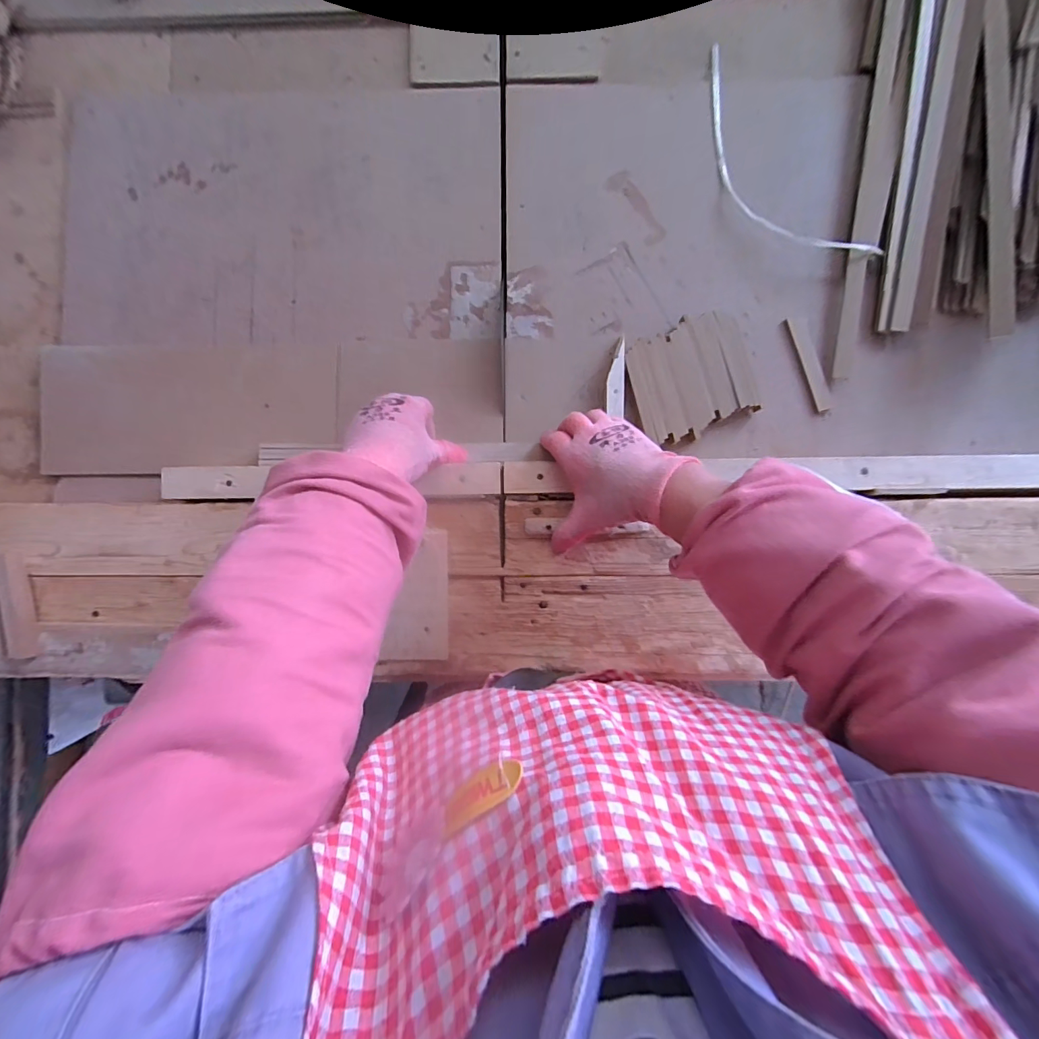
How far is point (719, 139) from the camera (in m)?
0.46
